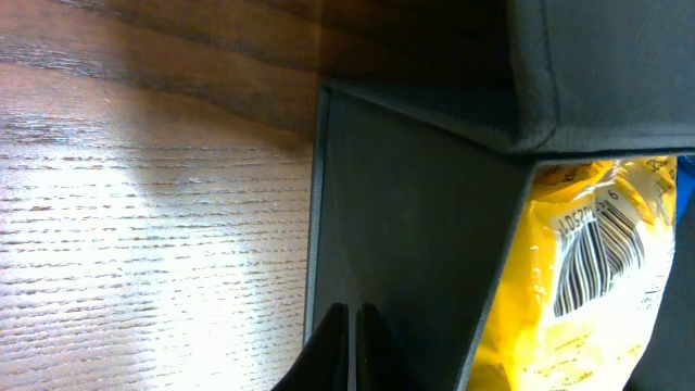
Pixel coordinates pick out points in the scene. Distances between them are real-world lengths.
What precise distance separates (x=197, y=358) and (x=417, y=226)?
0.371 feet

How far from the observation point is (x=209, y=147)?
0.11m

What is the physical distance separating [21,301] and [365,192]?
10.8 centimetres

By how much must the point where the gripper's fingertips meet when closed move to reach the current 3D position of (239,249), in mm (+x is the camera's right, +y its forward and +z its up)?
(-39, 31, 15)

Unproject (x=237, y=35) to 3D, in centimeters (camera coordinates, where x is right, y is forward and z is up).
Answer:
(-3.2, 9.9, 4.5)

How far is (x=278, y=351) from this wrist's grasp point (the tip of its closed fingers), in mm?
75

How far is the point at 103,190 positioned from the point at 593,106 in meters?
0.12

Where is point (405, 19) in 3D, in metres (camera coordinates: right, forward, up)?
(0.018, 0.117, 0.059)

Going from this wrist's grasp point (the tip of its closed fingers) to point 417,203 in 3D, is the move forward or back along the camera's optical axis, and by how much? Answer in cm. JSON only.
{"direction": "back", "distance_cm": 1.9}

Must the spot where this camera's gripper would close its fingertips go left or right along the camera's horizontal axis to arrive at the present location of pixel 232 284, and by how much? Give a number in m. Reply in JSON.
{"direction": "left", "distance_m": 0.043}

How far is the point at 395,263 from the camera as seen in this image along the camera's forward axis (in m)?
0.09

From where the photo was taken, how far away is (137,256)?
0.370ft

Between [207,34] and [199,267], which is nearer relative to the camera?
[207,34]

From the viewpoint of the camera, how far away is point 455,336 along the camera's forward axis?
0.07 meters

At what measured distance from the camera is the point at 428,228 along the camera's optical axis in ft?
0.24

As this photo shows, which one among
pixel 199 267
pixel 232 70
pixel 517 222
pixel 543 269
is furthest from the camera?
pixel 199 267

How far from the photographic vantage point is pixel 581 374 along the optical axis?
0.10 meters

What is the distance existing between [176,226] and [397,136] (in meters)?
0.08

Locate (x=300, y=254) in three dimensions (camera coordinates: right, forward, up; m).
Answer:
(-0.020, 0.138, -0.023)

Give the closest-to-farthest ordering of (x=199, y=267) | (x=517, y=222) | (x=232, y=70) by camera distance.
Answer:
(x=517, y=222) → (x=232, y=70) → (x=199, y=267)

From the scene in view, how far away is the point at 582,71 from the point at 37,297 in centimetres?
14.7

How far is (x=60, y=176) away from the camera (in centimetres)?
9.6

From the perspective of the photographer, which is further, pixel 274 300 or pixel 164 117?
pixel 274 300

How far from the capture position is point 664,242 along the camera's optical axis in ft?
0.32

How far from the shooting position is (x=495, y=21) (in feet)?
0.43

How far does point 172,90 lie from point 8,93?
3.6 cm

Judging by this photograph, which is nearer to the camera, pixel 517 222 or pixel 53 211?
pixel 517 222
